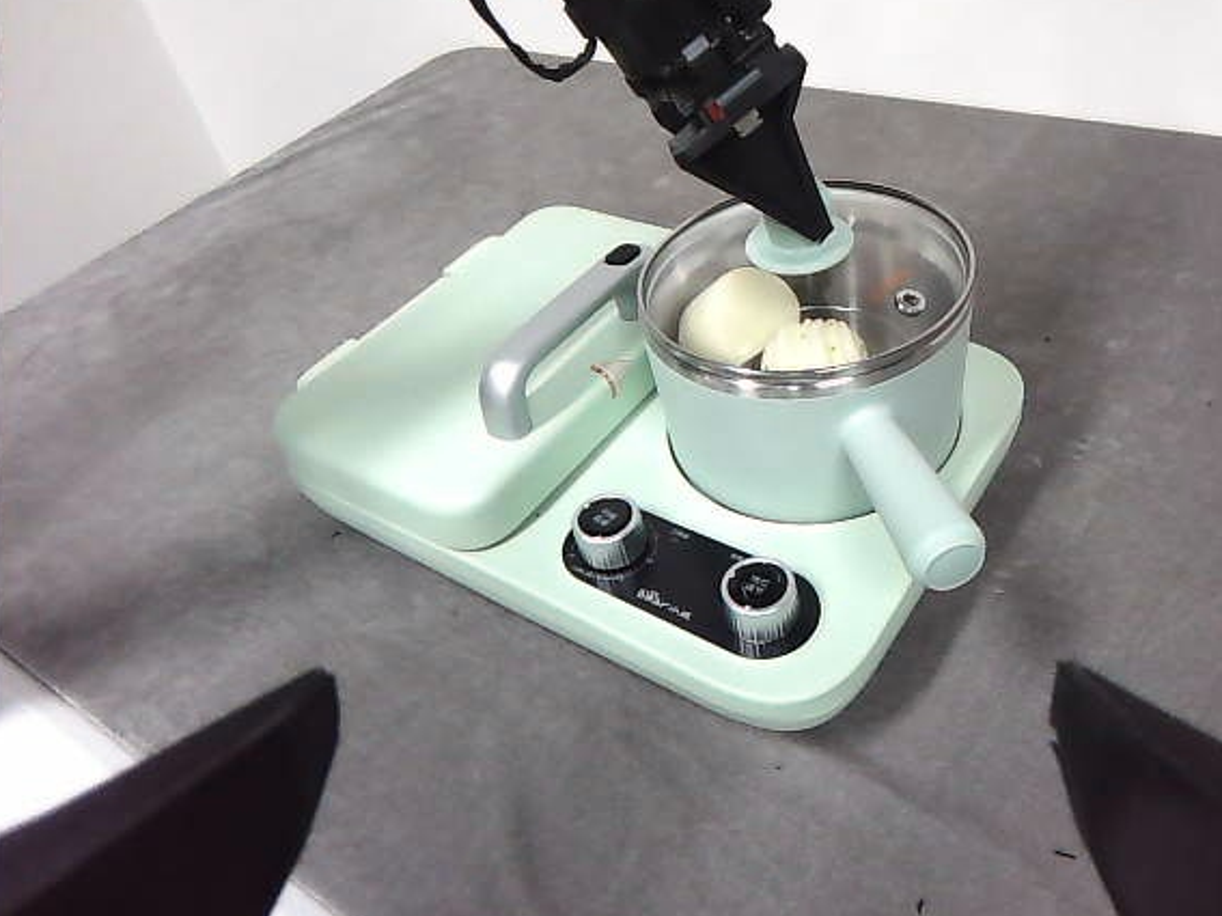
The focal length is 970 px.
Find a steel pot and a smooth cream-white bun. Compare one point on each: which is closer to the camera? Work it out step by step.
Steel pot: pixel (828, 445), depth ≈ 42.3 cm
Smooth cream-white bun: pixel (727, 326), depth ≈ 47.7 cm
Comparison: 42.3 < 47.7
Closer: steel pot
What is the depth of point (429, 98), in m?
1.048
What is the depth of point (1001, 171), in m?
0.770
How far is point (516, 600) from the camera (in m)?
0.472
